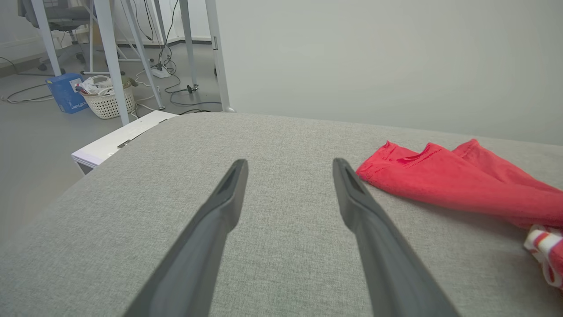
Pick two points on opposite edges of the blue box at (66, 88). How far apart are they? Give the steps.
Real span ≈ 22.1 cm
Endpoints: (62, 74), (73, 113)
Apparent span = sqrt((73 - 62)^2 + (113 - 74)^2) = 41 px
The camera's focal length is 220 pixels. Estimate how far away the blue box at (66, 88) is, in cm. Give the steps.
Distance from the camera = focal length * real span / apparent span = 220 * 22.1 / 41 = 118.6 cm
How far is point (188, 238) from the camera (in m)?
0.063
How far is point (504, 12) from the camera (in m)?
0.410
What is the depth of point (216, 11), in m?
0.551
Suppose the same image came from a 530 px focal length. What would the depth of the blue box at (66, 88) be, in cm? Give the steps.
Distance from the camera = focal length * real span / apparent span = 530 * 22.1 / 41 = 285.7 cm
